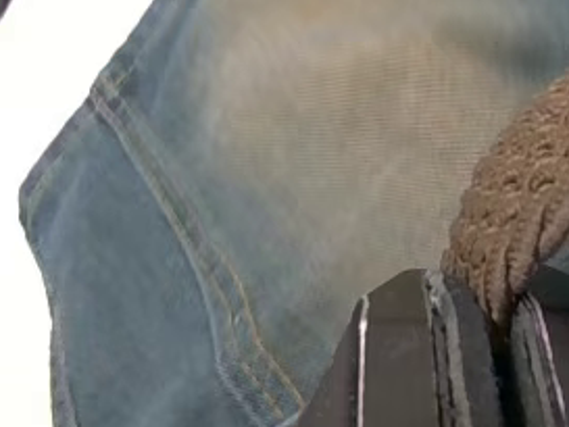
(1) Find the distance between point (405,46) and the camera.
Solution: 189 mm
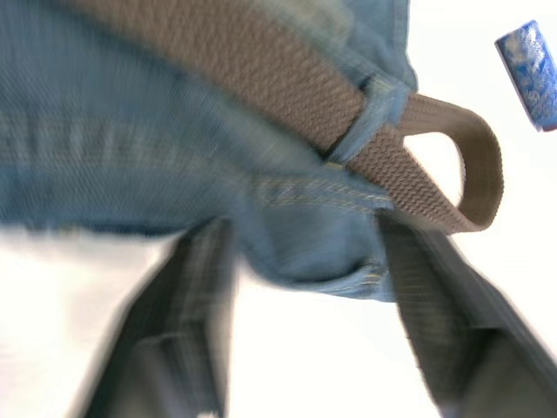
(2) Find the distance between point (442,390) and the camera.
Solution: 68 mm
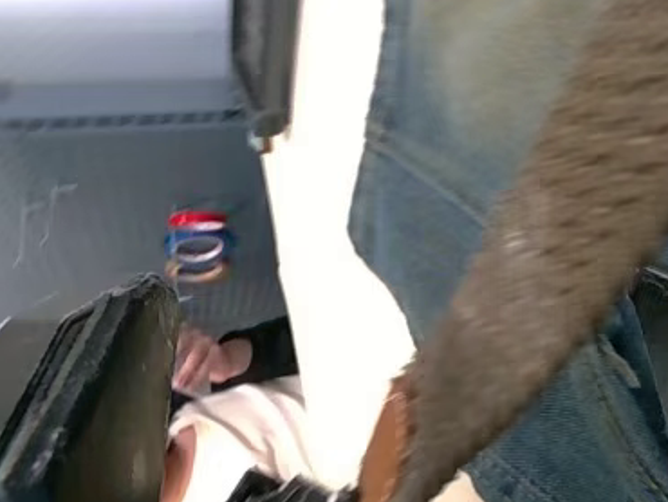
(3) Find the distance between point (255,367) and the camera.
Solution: 1017 mm
